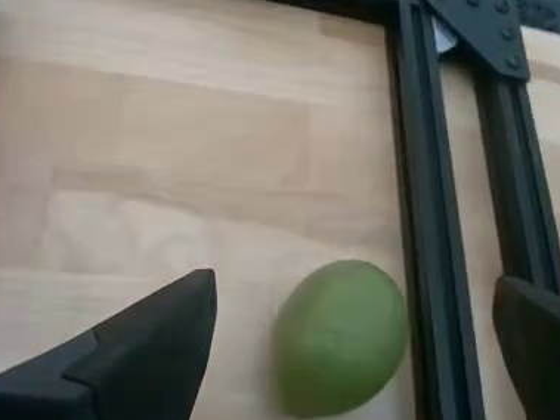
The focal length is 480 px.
Input: Please say whether the black frame rail near (433, 237) appears left or right of the green lime near (340, 336) in the photo.
Output: Right.
Input: Which way does the green lime near (340, 336) have to go in the picture to reach the black frame rail near (433, 237)? Up or down?
Output: Up.
Input: Is the green lime near (340, 336) narrow enough to fit between gripper fingers that open to 30 mm? (yes/no)
Output: No.
